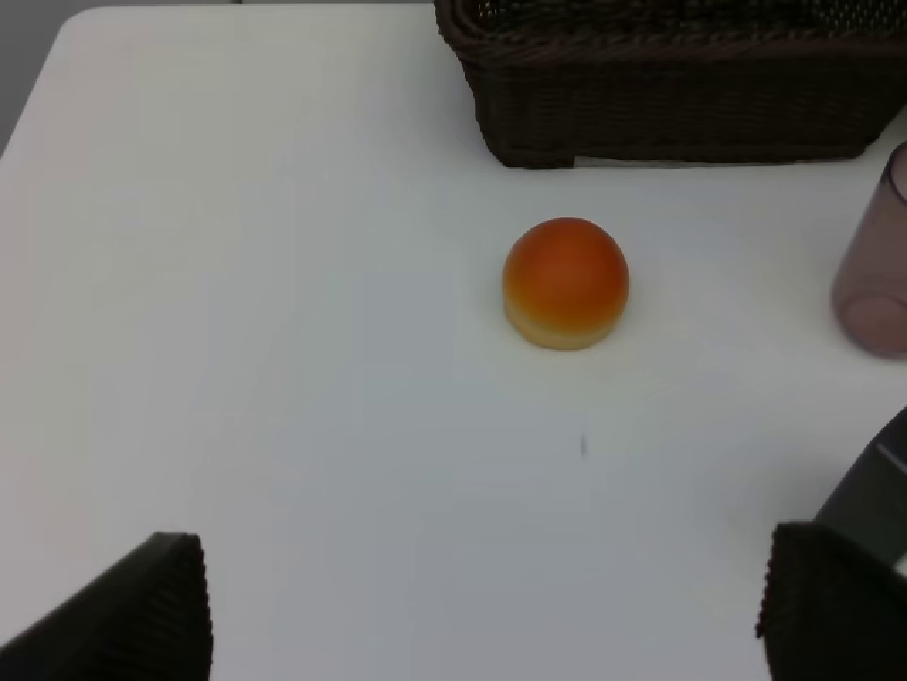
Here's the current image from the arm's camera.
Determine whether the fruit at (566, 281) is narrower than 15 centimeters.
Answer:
yes
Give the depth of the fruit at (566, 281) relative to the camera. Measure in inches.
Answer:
about 16.7 inches
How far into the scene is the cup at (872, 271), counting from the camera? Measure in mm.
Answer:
about 412 millimeters
